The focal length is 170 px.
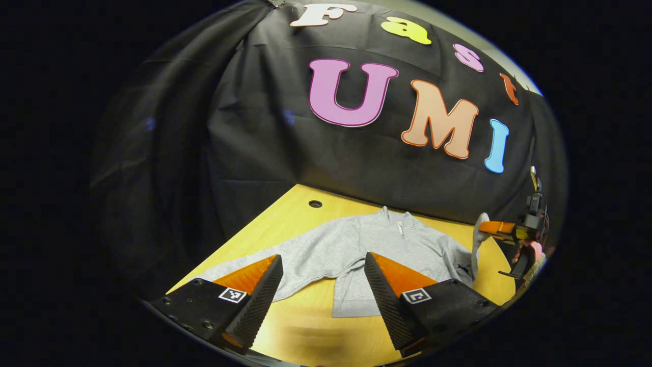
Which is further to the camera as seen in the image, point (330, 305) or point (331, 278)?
point (331, 278)

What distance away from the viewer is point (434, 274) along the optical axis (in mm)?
309

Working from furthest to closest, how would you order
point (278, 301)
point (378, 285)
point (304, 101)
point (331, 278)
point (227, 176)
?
point (227, 176) → point (304, 101) → point (331, 278) → point (278, 301) → point (378, 285)

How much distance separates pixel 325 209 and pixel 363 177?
20.8 cm

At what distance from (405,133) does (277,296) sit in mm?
651

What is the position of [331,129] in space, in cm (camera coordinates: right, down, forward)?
(2.1, -24.0, 56.8)

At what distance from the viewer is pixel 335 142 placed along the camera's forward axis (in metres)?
0.59

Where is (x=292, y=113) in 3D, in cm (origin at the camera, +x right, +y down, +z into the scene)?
(-12.9, -32.2, 56.1)

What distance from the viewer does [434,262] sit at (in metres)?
0.36

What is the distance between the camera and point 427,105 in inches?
16.96

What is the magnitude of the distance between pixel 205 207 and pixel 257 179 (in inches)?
11.79

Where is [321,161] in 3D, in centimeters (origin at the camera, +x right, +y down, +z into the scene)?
(-1.8, -11.6, 64.0)

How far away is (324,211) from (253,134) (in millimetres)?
441

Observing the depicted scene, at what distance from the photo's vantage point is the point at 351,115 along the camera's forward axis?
1.702 ft

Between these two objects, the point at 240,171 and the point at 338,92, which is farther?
the point at 240,171

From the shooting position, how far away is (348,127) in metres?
0.55

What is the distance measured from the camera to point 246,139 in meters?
0.58

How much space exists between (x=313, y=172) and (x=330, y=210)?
7.91 inches

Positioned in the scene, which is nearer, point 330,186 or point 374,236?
point 374,236

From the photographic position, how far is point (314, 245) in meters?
0.40

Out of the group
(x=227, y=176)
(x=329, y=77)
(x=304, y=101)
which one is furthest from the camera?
(x=227, y=176)

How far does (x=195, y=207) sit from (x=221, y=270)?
1.427ft

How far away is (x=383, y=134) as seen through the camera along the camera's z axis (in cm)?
52.9
